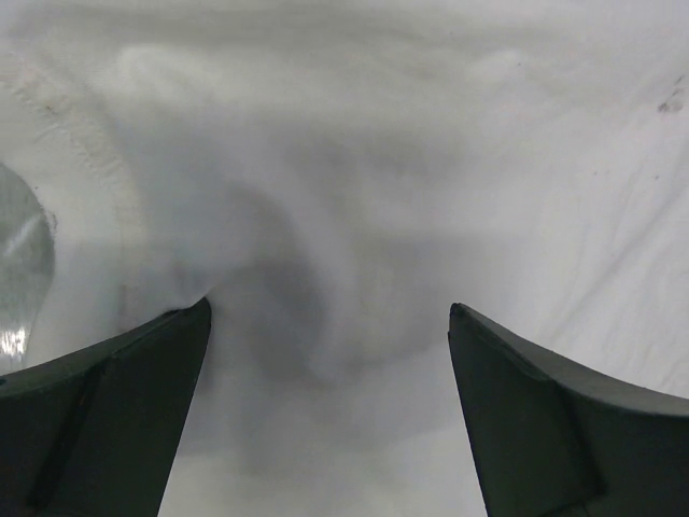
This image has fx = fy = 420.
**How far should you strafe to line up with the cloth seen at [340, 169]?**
right by 0.4 cm

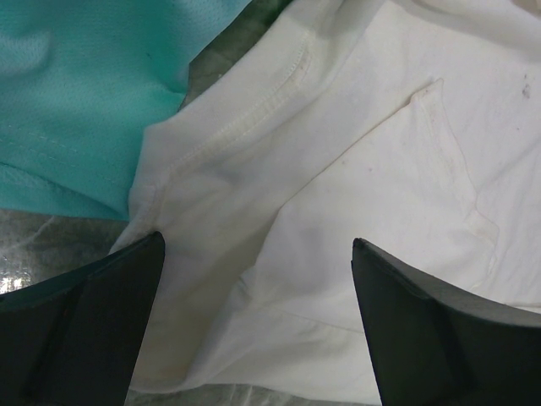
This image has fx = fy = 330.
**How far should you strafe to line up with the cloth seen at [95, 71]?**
left by 6.1 cm

